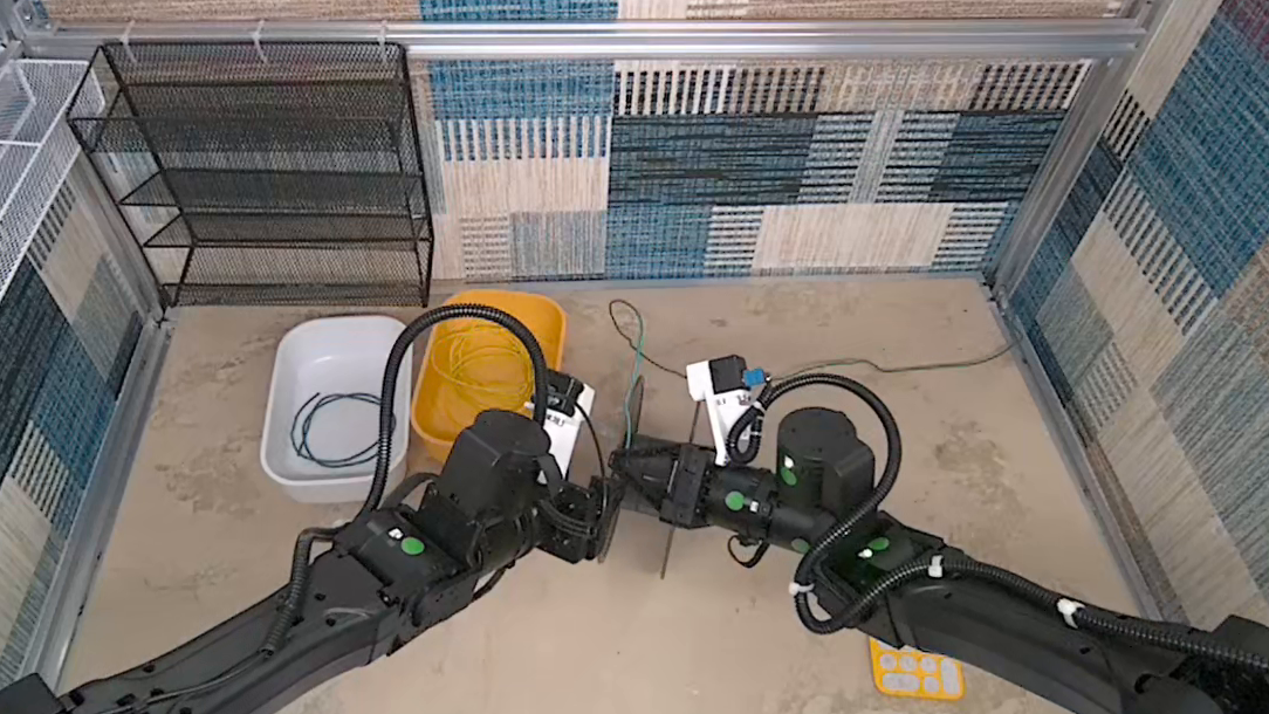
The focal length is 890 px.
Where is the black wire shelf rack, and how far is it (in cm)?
(252, 171), 112.3 cm
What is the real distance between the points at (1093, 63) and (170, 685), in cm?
114.2
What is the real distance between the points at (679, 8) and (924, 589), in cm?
67.6
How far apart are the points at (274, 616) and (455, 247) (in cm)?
78.4
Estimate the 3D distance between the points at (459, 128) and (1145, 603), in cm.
95.7
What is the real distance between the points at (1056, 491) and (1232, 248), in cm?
31.8
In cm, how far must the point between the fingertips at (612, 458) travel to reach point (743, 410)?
12.9
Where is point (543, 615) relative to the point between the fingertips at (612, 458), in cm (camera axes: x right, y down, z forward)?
-6.3, 17.9, 13.4
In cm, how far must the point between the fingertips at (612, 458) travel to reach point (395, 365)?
24.7
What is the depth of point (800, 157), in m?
1.146
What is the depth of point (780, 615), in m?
0.932
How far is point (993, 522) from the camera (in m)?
1.004
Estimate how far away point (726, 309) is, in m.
1.216
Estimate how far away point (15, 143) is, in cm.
89.7
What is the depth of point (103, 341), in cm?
114.8
